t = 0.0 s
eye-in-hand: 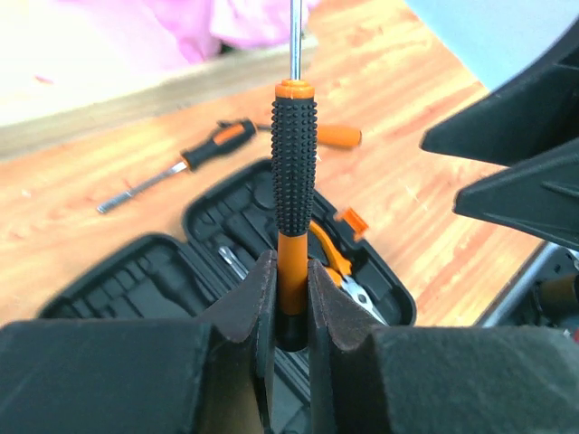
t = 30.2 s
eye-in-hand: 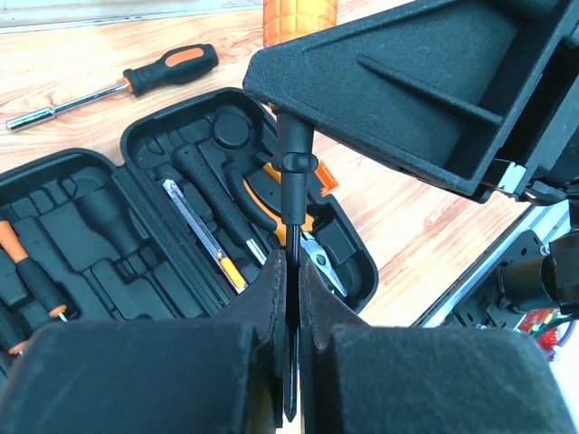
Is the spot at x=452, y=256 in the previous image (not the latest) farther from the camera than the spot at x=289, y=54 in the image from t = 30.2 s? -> yes
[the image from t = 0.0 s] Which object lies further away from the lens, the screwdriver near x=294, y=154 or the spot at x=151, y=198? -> spot at x=151, y=198
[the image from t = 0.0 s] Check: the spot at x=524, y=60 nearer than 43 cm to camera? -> no
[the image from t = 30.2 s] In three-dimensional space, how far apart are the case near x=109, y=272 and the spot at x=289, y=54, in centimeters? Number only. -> 23.2
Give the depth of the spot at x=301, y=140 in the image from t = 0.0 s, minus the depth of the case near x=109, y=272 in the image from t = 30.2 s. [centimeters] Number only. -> -16.9
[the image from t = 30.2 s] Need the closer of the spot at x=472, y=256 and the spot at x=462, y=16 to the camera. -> spot at x=462, y=16
